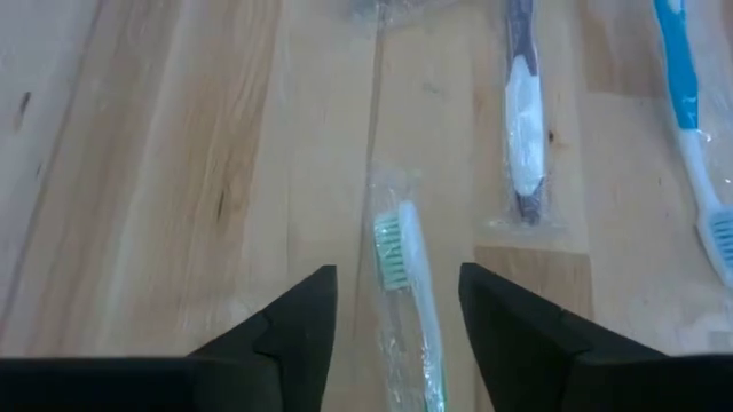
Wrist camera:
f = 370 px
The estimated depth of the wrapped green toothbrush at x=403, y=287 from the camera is 136 millimetres.
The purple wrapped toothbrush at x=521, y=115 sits 149 millimetres from the camera.
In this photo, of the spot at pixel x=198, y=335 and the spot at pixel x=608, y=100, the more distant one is the spot at pixel x=608, y=100.
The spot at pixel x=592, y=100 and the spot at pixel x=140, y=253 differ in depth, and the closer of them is the spot at pixel x=140, y=253.
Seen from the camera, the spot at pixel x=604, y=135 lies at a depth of 158 millimetres.
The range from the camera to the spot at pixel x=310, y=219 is 141 millimetres.
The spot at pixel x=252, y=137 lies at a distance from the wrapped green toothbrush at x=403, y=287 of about 83 millimetres.
